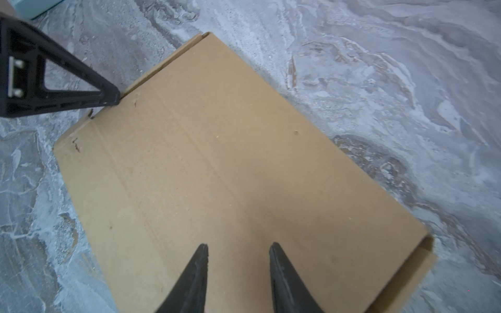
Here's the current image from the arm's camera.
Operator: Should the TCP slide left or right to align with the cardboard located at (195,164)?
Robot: left
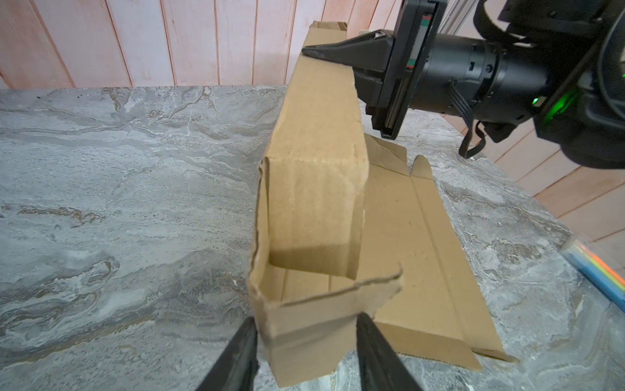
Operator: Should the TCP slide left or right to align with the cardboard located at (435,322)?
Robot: right
